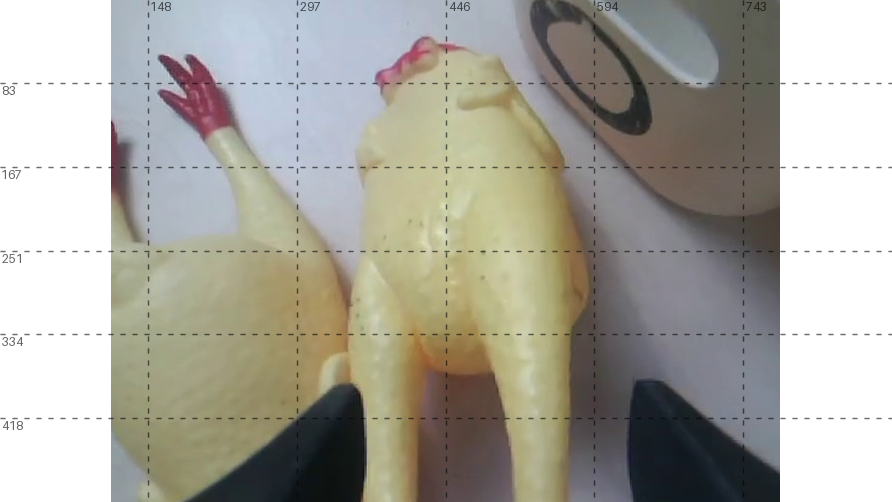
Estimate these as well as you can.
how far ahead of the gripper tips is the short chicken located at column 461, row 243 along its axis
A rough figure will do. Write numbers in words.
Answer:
Seven centimetres
